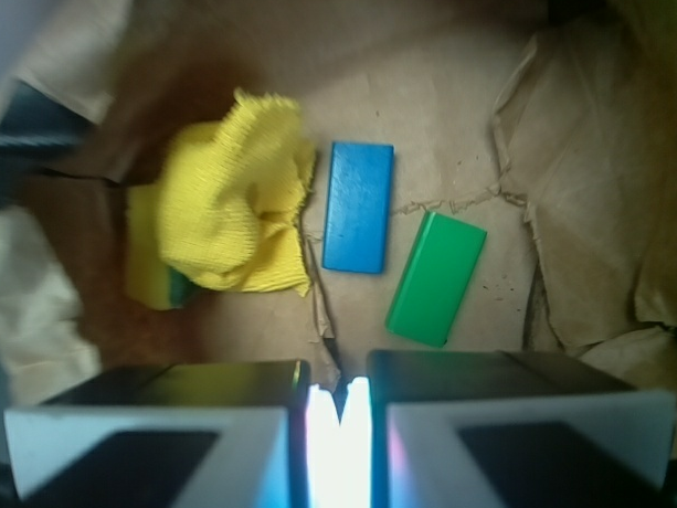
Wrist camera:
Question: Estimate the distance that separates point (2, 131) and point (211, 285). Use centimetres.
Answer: About 9.3 centimetres apart.

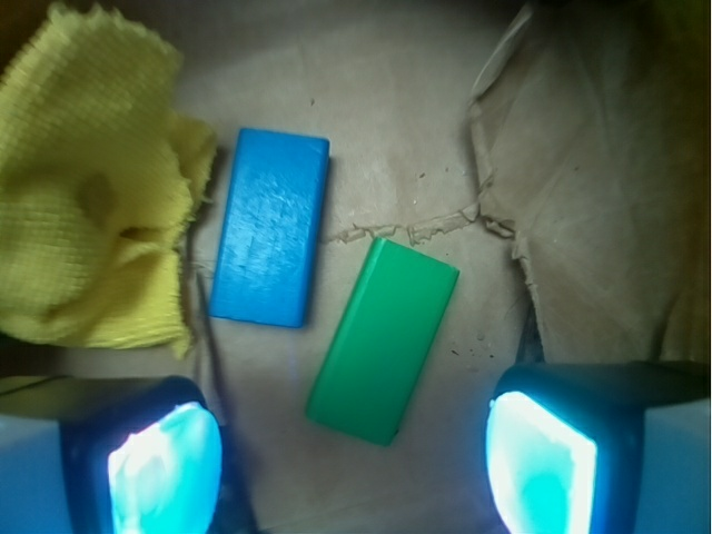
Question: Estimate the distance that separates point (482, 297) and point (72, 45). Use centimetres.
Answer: About 12.8 centimetres apart.

